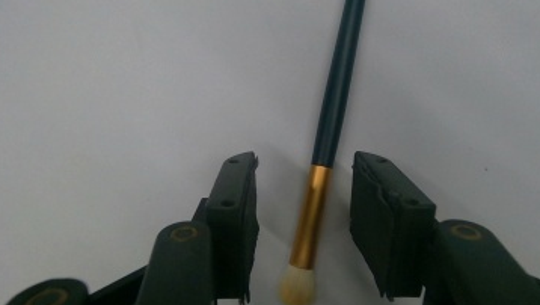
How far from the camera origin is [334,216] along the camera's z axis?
0.12 m

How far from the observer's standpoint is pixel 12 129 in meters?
0.13

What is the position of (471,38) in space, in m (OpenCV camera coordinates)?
(0.072, -0.041, 0.116)

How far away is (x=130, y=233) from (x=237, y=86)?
0.07 meters

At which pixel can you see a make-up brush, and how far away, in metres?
[338, 89], 0.113 metres

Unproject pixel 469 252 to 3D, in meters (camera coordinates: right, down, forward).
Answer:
(0.037, 0.019, 0.059)

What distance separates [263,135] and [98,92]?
2.60 inches

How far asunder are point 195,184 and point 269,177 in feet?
0.09

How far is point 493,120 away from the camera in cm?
11.3

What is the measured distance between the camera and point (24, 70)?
5.14 inches

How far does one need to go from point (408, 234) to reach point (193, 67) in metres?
0.09

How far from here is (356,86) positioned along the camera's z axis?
0.389 feet

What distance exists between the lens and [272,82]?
0.12 metres

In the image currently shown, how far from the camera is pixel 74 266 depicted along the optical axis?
0.12m

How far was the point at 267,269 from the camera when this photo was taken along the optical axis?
11.6 cm
